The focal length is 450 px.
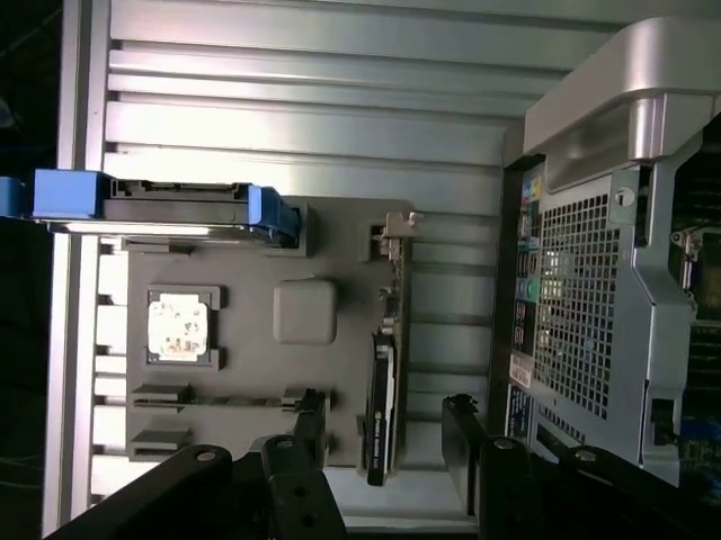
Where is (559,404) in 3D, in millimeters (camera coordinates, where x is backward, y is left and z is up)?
(-255, -116, -75)

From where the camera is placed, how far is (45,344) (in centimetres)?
119.3

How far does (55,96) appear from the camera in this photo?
117.3cm

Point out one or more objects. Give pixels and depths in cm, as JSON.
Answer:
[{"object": "gpu", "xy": [383, 371], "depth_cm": 26.8}]

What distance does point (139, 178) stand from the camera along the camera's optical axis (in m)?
0.344

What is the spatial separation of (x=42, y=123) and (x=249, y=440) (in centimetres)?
125.6

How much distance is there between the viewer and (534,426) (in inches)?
13.00

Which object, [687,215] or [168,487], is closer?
[168,487]

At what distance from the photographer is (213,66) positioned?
34.4cm

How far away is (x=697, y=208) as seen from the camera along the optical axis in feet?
1.081

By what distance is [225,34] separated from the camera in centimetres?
34.3

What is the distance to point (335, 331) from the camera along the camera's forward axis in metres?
0.207

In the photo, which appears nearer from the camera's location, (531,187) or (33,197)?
(33,197)

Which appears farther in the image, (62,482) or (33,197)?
(62,482)

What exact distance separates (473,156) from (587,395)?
19.6 cm

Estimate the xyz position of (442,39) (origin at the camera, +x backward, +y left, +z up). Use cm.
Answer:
(-34.2, -6.4, 18.3)

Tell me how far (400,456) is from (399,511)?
0.209ft

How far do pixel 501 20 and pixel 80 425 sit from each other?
1.508 feet
